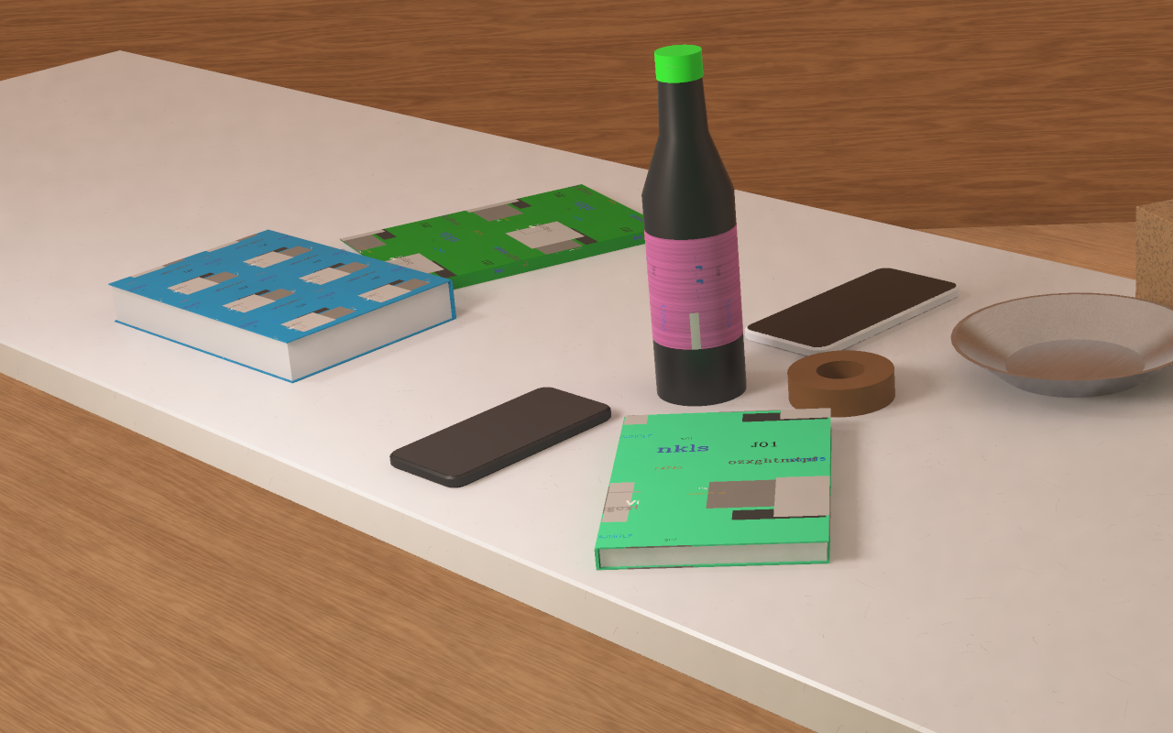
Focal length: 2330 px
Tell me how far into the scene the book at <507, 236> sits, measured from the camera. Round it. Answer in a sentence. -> The distance between the camera and the book at <507, 236> comes out to 1.9 meters.
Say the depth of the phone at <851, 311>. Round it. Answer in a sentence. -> Seen from the camera, the phone at <851, 311> lies at a depth of 1.6 meters.
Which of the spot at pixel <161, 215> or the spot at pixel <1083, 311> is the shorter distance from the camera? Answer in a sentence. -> Between the spot at pixel <161, 215> and the spot at pixel <1083, 311>, the one more in the foreground is the spot at pixel <1083, 311>.
